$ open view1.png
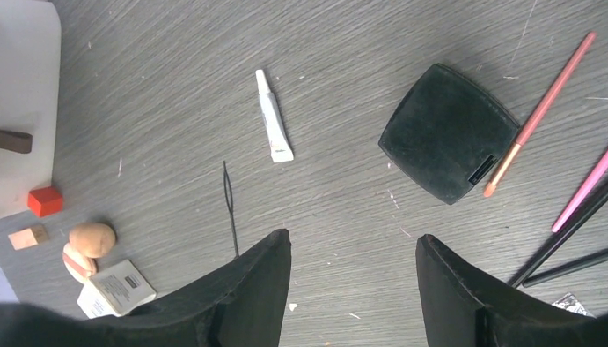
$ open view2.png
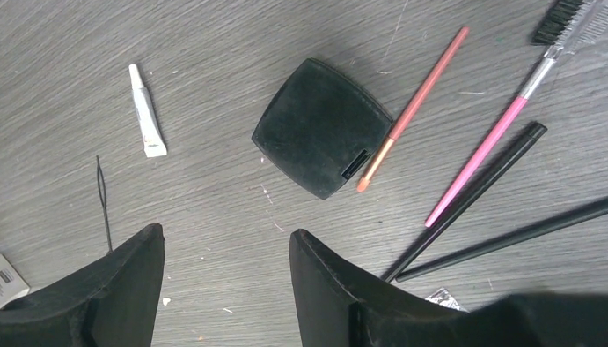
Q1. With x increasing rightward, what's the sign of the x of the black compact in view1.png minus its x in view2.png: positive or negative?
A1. Positive.

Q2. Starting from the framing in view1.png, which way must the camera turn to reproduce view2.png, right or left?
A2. Right.

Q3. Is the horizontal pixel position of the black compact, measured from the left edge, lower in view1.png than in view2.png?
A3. No.

